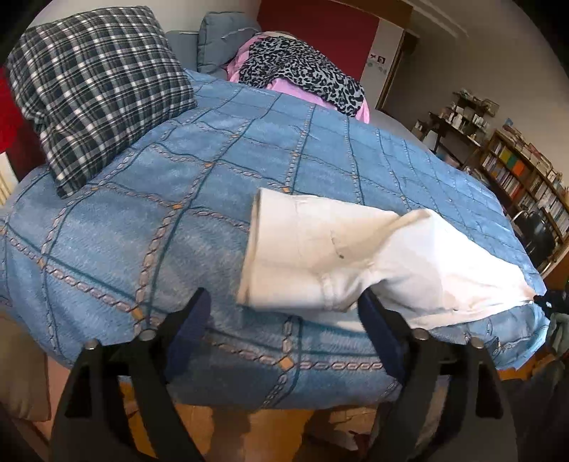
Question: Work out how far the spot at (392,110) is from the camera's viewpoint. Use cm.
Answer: Looks like 376.4 centimetres.

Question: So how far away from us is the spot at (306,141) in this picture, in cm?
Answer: Estimated at 48.7 centimetres.

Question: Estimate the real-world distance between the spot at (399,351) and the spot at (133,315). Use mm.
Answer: Roughly 187 millimetres in a straight line.

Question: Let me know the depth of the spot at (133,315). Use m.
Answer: Somewhere near 0.143 metres.

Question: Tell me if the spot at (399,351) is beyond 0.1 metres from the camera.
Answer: Nope

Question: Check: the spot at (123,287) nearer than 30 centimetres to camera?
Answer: Yep

